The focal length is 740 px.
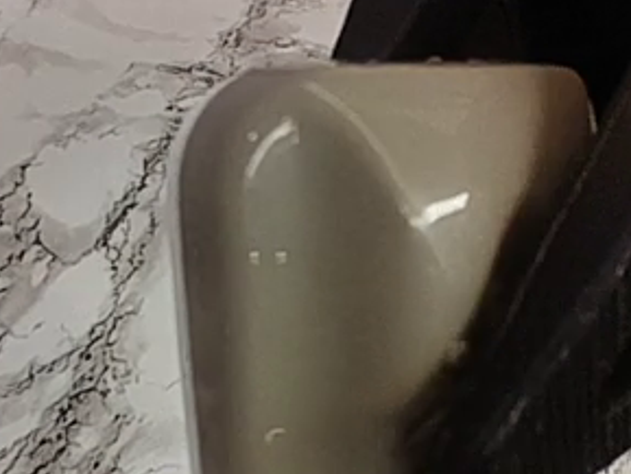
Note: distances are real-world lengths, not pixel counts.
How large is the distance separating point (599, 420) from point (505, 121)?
1.11 inches

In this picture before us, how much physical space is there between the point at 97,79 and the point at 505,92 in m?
0.333

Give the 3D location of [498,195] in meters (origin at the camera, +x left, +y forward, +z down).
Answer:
(-0.016, 0.065, -0.004)

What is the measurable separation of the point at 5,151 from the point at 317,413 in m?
0.296

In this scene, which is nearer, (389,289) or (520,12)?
(389,289)

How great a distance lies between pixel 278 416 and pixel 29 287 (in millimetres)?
252

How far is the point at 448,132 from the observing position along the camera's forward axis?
0.203 ft

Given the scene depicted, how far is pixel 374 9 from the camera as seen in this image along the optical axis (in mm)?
86

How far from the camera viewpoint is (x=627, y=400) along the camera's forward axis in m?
0.062

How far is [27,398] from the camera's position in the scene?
0.259m

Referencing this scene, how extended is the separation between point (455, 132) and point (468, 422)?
24 millimetres

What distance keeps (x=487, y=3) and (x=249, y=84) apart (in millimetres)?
48

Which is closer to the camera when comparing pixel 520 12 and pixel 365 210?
pixel 365 210

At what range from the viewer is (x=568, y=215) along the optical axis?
60mm

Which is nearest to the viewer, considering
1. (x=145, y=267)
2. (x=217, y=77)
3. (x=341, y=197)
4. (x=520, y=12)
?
(x=341, y=197)

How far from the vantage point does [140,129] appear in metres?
0.362

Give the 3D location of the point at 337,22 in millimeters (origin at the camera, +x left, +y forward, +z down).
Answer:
(-16, 506, -151)

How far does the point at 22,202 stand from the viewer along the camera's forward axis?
0.305 m

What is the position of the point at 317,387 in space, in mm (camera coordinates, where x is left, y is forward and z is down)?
(0, 59, 12)

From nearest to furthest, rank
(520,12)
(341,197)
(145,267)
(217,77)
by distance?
1. (341,197)
2. (520,12)
3. (145,267)
4. (217,77)

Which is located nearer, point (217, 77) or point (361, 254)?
point (361, 254)

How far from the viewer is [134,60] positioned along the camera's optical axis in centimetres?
38.6

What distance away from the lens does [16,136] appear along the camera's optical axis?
32.2 cm
